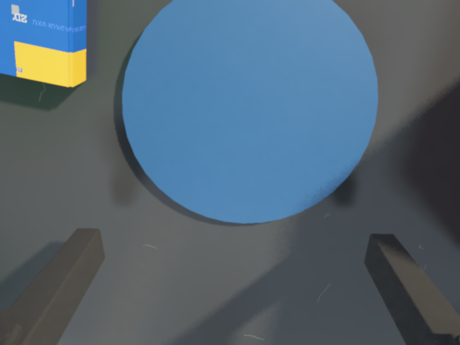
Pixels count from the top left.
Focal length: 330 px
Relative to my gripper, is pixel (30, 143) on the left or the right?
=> Left.
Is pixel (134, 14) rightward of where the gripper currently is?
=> Nope.
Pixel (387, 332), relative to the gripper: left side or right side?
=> Right.
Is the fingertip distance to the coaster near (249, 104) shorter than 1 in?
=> Nope.
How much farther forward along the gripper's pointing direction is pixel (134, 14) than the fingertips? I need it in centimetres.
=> 1.6 cm.
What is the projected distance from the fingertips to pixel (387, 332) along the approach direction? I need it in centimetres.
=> 2.2 cm.
